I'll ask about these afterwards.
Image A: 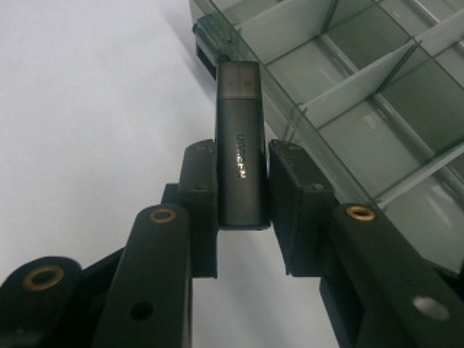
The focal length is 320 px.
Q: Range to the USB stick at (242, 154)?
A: About 10.0 centimeters
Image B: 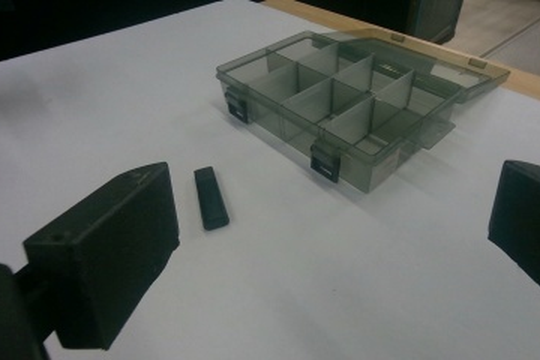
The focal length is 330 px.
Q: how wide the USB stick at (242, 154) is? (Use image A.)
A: About 1.4 centimeters
